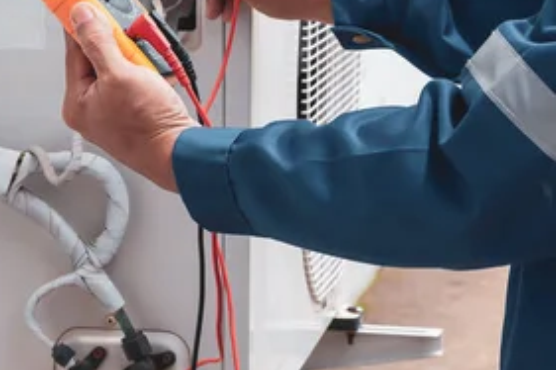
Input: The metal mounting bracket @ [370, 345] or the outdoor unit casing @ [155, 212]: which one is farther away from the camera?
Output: The metal mounting bracket is more distant.
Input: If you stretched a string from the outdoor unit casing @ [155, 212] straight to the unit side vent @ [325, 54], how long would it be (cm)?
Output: Roughly 37.6 cm in a straight line.
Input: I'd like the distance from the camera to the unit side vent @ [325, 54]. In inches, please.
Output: Roughly 90.2 in.
